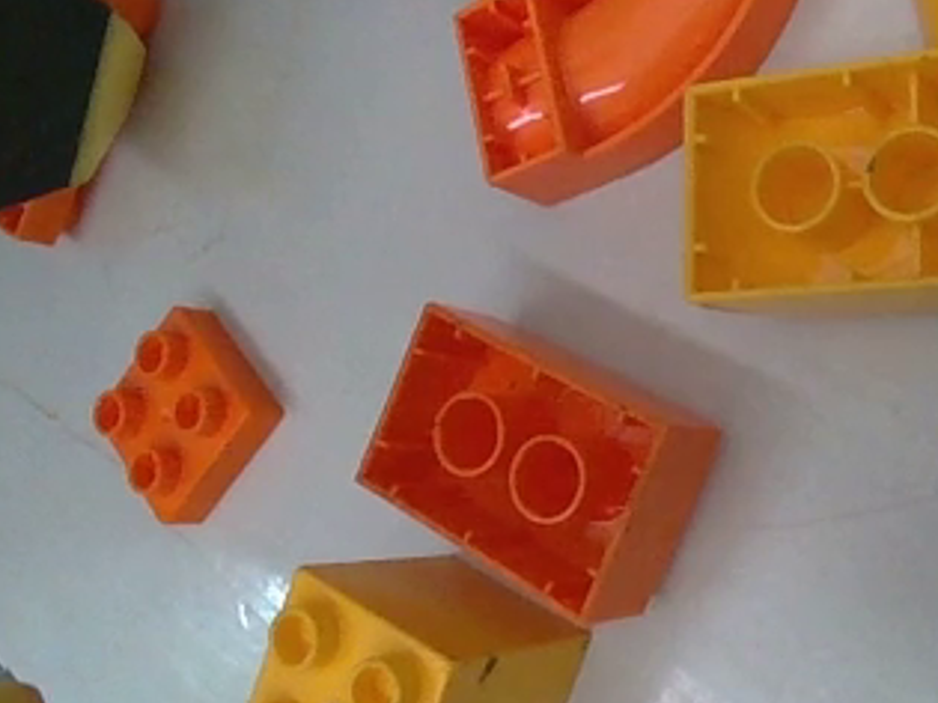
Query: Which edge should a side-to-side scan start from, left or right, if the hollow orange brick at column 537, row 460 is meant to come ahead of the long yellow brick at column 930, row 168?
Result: Left
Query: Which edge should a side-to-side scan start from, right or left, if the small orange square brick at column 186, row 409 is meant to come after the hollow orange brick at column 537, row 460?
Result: Right
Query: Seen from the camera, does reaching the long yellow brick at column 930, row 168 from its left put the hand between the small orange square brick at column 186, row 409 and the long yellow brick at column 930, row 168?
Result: Yes
